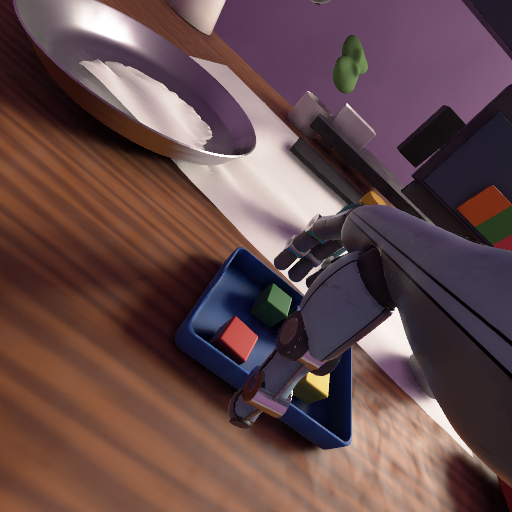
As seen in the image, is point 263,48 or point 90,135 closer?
point 90,135

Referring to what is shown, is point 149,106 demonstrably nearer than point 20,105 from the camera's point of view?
No

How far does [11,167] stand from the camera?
0.212 m

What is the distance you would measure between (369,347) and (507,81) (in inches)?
57.90

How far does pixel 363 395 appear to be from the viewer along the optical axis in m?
0.303

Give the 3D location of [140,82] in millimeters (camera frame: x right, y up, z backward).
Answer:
(-166, 250, -378)

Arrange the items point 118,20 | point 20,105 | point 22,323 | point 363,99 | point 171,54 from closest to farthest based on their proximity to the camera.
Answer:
point 22,323 < point 20,105 < point 118,20 < point 171,54 < point 363,99

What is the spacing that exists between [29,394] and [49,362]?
0.018m

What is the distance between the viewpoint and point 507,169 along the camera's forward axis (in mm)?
666

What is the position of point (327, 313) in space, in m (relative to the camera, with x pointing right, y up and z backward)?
(0.029, -0.023, -0.106)

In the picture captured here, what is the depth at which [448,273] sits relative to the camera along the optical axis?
0.066 metres

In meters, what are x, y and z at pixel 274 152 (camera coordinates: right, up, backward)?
(0.042, 0.235, -0.596)

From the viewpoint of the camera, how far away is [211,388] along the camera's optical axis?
0.205 metres

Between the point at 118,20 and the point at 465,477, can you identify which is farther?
the point at 118,20

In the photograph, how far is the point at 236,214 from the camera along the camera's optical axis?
355mm

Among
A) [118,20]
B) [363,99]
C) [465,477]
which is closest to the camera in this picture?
[465,477]

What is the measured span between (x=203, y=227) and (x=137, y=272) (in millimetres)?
104

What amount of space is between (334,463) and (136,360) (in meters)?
0.193

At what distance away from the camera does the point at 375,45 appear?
46.28 inches

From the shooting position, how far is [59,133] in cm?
26.2

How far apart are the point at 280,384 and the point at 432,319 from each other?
0.270ft

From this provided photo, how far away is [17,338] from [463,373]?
0.210 meters

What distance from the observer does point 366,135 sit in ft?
2.684
